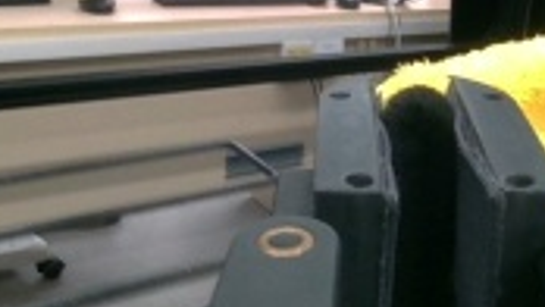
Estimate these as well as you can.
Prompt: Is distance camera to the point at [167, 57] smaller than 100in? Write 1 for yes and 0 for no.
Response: 1

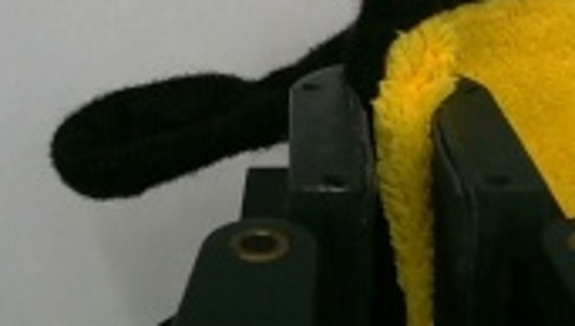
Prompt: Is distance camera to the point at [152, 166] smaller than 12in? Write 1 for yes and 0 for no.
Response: 1

